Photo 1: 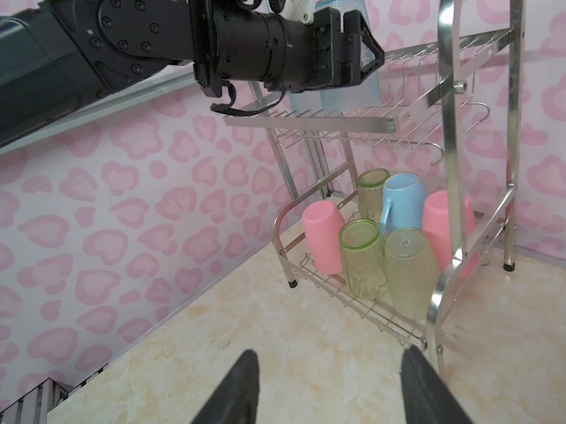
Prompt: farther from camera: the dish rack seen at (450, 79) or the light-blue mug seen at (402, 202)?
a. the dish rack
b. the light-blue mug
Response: b

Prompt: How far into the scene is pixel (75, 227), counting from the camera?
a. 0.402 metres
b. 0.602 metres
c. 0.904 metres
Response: b

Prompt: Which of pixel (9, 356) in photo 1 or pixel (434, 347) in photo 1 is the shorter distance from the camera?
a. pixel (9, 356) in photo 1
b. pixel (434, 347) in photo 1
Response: b

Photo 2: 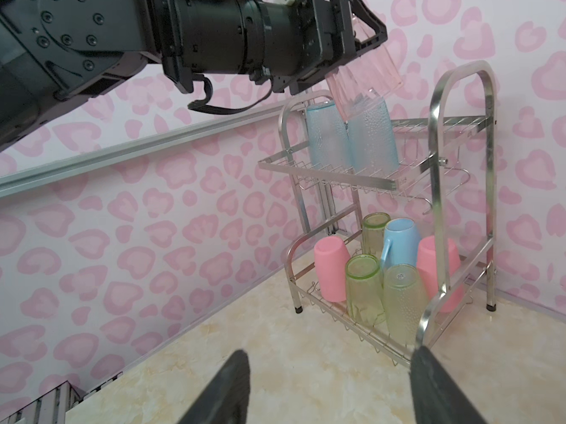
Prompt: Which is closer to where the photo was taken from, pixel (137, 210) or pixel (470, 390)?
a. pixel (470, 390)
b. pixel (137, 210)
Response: a

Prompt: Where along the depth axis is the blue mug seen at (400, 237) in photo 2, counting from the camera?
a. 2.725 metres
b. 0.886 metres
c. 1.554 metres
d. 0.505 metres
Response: d

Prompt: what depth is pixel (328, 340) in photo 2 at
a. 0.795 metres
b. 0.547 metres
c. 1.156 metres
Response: b

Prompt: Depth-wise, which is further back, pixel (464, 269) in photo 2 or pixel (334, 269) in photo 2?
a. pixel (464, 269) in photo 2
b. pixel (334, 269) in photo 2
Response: b

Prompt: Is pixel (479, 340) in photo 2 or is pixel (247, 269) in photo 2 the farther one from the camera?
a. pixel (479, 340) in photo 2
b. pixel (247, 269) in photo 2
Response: b

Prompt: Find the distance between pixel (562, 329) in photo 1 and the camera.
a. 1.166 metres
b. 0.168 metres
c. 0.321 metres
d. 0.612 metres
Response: c

